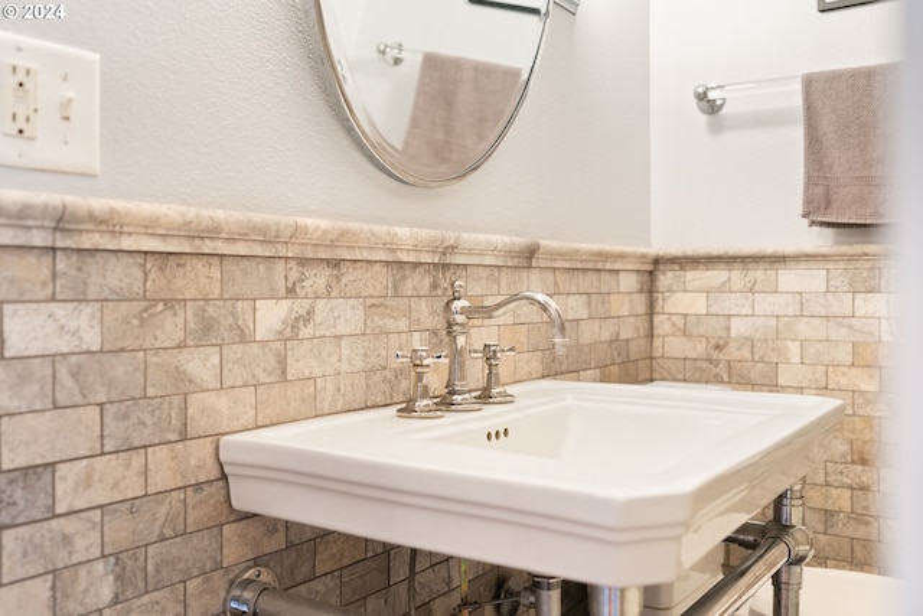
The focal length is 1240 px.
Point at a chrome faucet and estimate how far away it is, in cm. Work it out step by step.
Pixel: (462, 331)
Edges: (437, 401), (537, 292)
Apparent size = sqrt((537 - 437)^2 + (401 - 292)^2) = 148 px
Physical size ≈ 20.3 cm
Distance from the camera = focal length * physical size / apparent size = 1240 * 20.3 / 148 = 170.1 cm
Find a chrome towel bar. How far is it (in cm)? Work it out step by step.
Pixel: (721, 93)
Edges: (695, 100), (801, 80)
Apparent size = sqrt((801 - 695)^2 + (100 - 80)^2) = 108 px
Physical size ≈ 20.1 cm
Distance from the camera = focal length * physical size / apparent size = 1240 * 20.1 / 108 = 230.8 cm
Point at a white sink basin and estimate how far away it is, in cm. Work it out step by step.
Pixel: (541, 476)
Edges: (230, 485), (809, 468)
Apparent size = sqrt((809 - 230)^2 + (485 - 468)^2) = 579 px
Physical size ≈ 64.0 cm
Distance from the camera = focal length * physical size / apparent size = 1240 * 64.0 / 579 = 137.1 cm
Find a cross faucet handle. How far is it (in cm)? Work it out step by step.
Pixel: (420, 383)
Edges: (418, 346), (420, 417)
Apparent size = sqrt((420 - 418)^2 + (417 - 346)^2) = 71 px
Physical size ≈ 9.2 cm
Distance from the camera = focal length * physical size / apparent size = 1240 * 9.2 / 71 = 160.7 cm
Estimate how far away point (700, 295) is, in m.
2.369
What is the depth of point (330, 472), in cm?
137.7
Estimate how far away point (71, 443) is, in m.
1.360
